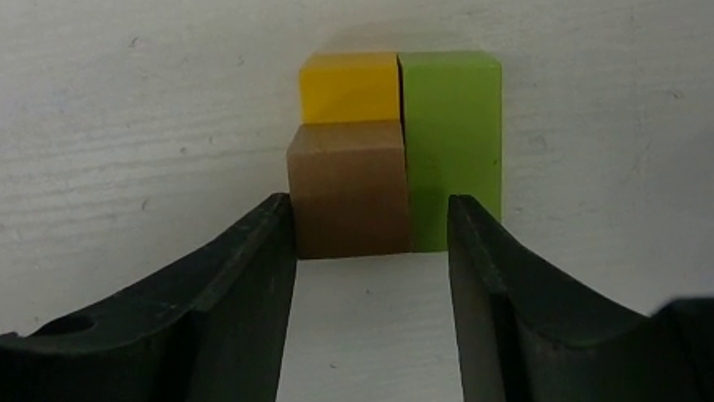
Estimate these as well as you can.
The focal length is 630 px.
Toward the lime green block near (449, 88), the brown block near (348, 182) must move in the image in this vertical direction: up.
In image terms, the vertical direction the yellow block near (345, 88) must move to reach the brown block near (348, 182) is down.
